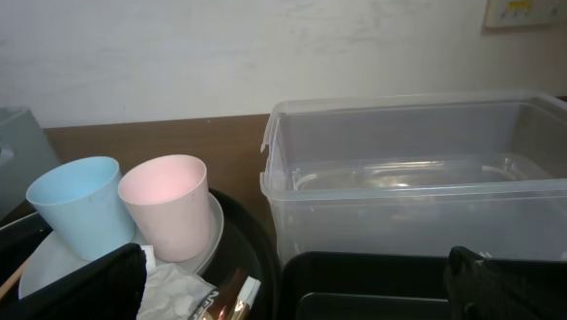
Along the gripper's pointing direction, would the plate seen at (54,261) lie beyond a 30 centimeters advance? no
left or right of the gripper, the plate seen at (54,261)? Left.
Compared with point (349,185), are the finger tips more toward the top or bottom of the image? The finger tips are closer to the bottom edge than point (349,185).
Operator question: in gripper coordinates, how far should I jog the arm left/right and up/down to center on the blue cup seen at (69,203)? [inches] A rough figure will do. Move 7 inches to the left and 3 inches down.
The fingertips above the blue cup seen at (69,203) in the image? No.
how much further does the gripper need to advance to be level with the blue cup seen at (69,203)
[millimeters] It's 146 millimeters.
